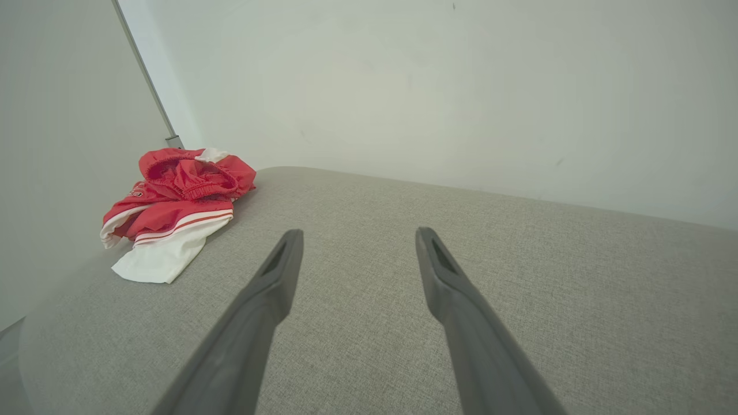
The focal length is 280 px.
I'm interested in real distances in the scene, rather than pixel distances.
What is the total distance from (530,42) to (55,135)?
1147 millimetres

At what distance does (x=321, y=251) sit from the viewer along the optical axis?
0.315 m

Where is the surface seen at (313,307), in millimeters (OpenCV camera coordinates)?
(-50, 70, 252)

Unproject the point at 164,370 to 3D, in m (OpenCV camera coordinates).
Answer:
(-0.174, 0.120, 0.231)

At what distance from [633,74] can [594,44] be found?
6.7cm

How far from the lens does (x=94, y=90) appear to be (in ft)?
2.556

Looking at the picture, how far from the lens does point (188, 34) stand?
2.688ft

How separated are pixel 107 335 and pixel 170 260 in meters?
0.097

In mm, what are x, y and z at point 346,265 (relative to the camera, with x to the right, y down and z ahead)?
(-24, 37, 290)

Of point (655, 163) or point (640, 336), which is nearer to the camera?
point (640, 336)

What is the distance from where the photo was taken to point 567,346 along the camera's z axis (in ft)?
0.625

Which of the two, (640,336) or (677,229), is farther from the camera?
(677,229)

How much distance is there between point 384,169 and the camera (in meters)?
0.670

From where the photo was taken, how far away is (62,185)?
0.759 metres

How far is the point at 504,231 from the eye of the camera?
1.008ft

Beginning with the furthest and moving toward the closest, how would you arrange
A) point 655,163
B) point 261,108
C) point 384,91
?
point 261,108 > point 384,91 > point 655,163

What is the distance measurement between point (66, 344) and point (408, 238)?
38.7 cm

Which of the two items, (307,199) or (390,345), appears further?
(307,199)

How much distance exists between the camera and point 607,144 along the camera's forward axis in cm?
42.4

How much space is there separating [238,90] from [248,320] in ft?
3.033

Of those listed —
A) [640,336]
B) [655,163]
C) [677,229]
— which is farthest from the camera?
[655,163]

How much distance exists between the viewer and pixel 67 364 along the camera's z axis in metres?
0.263

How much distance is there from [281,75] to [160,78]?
0.539m
